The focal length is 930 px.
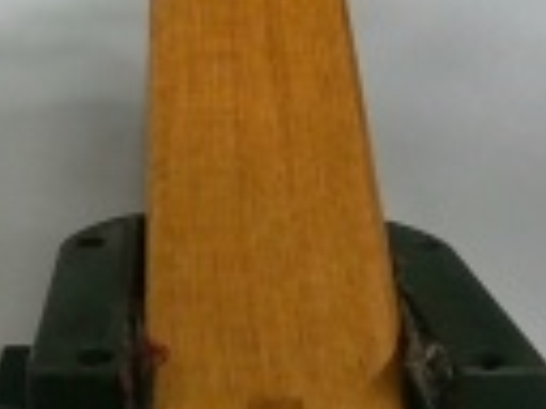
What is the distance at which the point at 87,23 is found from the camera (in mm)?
283

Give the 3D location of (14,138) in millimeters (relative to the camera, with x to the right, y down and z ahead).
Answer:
(-70, -18, 246)

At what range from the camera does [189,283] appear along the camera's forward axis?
3.20 inches

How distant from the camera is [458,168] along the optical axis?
0.915 ft

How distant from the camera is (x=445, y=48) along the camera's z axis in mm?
316

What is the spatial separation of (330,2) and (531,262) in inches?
6.69

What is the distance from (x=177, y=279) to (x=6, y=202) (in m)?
0.160

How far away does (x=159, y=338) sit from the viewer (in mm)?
78

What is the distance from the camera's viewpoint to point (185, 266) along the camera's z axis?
82mm

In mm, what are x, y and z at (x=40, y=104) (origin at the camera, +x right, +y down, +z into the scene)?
(-65, -28, 256)

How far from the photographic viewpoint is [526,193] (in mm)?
278

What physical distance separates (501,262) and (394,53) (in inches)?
3.35

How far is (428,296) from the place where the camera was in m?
0.091

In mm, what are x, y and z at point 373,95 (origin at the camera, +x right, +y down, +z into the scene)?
(30, -33, 293)

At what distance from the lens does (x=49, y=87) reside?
262 millimetres
